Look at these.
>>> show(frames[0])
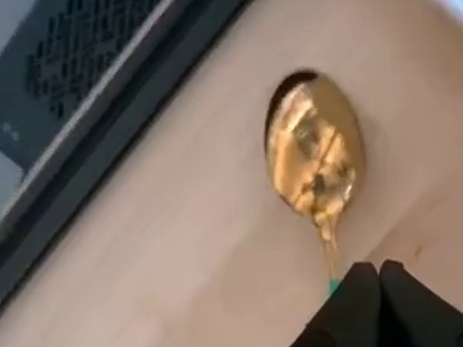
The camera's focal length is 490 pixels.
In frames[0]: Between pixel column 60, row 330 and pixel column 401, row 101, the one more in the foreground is pixel column 401, row 101.
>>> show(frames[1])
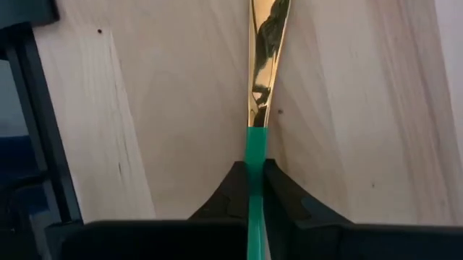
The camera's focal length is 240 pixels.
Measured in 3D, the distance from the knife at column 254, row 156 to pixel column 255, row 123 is 1.3 centimeters.
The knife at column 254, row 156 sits 9.1 centimeters from the camera.
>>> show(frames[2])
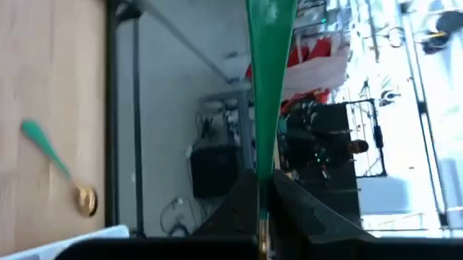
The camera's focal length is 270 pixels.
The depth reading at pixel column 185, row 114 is 268.7 centimeters.
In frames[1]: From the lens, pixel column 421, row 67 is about 7.5 centimeters away.
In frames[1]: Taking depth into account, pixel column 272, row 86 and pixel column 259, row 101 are 0.7 centimeters apart.
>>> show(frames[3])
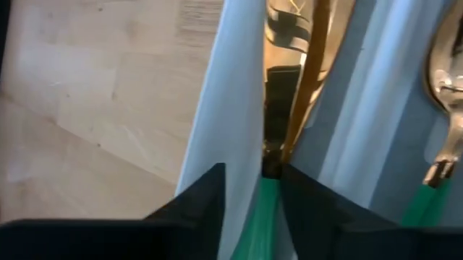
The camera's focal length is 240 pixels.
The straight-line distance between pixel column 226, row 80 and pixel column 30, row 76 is 27.8 centimeters.
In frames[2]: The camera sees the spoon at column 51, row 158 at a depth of 42.3 centimeters.
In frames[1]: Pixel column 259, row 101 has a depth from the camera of 8.7 centimeters.
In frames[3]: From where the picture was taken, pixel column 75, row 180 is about 21.3 centimeters away.
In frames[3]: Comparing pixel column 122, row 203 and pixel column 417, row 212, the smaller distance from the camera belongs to pixel column 417, row 212.
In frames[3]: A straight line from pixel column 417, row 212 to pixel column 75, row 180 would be 24.9 centimeters long.
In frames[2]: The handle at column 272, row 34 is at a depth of 9.6 centimeters.
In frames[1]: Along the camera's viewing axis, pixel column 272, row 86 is 8.5 centimeters out.
